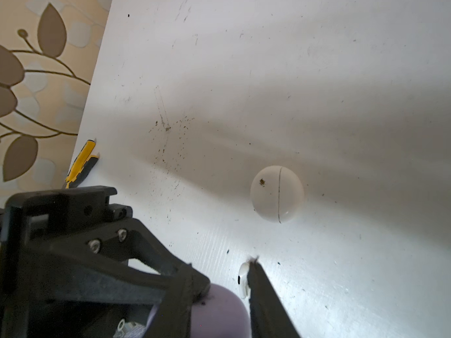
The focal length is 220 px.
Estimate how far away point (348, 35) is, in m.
0.199
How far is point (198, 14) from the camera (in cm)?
33.5
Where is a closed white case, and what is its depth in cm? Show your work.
Location: (277, 194)
Edges: (266, 219), (286, 167)
Apparent size = sqrt((286 - 266)**2 + (219 - 167)**2) = 56 px
Real size ~ 4.8 cm
Depth = focal length * real size / apparent size = 220 * 4.8 / 56 = 18.9 cm
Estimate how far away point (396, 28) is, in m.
0.178
